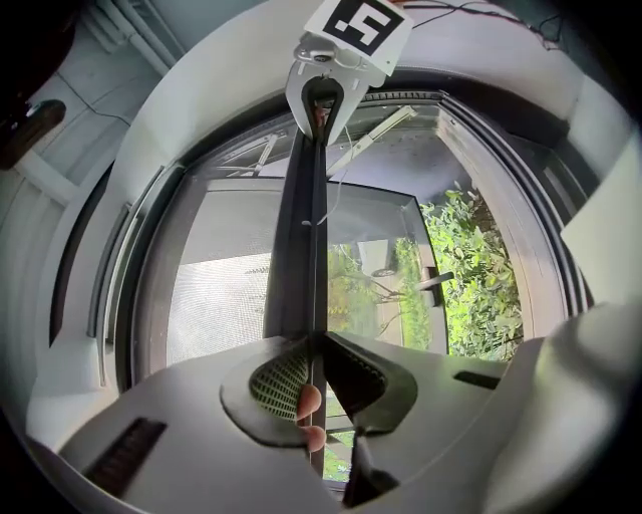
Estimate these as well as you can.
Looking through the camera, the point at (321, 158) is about 0.155 m away.
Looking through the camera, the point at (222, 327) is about 0.307 m away.
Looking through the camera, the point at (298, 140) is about 0.158 m away.
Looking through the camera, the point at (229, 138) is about 0.313 m away.
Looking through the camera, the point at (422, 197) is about 0.609 m away.
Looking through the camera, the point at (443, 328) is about 0.331 m away.
